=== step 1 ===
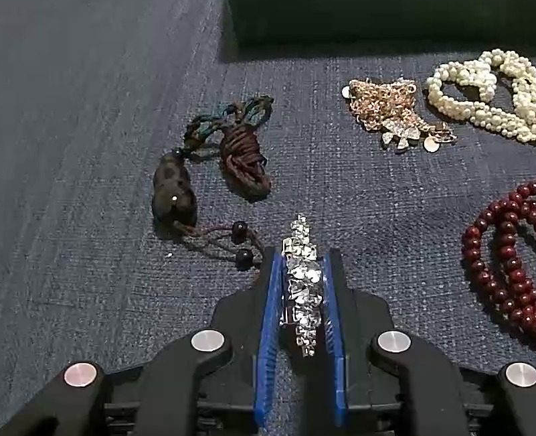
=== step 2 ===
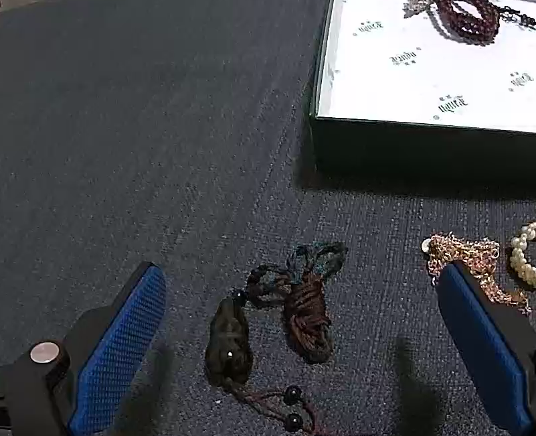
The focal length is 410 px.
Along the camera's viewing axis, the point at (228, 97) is 235 mm out.
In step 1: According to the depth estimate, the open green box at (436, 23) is 179 mm from the camera.
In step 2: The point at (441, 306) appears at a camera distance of 111 mm.
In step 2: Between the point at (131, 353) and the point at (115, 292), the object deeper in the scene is the point at (115, 292).
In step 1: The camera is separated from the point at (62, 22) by 228 mm.
